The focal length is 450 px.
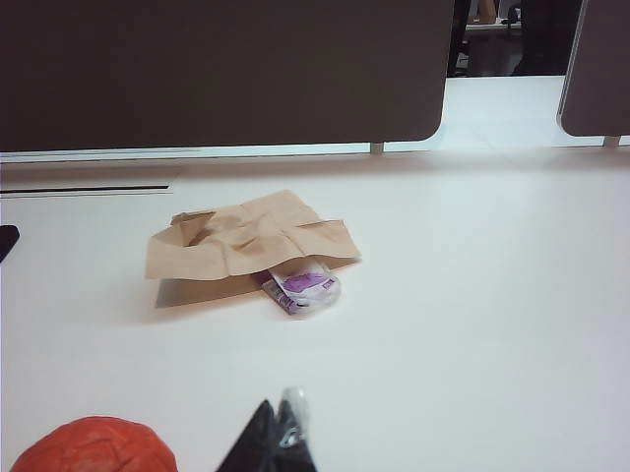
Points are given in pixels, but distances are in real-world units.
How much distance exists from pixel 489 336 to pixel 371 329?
0.300 feet

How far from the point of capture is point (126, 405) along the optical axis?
29.6 centimetres

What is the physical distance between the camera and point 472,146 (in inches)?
31.04

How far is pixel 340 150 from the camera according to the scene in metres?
0.78

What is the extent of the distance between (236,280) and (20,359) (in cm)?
17.7

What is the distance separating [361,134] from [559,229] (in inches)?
13.33

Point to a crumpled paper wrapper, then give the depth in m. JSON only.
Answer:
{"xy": [247, 247], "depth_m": 0.429}

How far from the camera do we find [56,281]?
1.405 ft

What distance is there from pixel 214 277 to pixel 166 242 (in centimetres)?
6.8

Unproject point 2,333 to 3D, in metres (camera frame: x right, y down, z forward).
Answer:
(-0.257, 0.080, 0.362)

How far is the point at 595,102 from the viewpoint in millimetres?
724

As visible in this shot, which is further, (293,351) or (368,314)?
(368,314)

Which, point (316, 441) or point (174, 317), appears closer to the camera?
point (316, 441)

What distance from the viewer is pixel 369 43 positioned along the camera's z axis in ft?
2.14

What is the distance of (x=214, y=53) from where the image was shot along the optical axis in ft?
2.14

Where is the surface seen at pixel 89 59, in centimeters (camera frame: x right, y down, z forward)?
(-33.4, -25.3, 65.0)

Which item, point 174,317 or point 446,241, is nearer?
point 174,317

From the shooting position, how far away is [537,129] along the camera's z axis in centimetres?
87.3
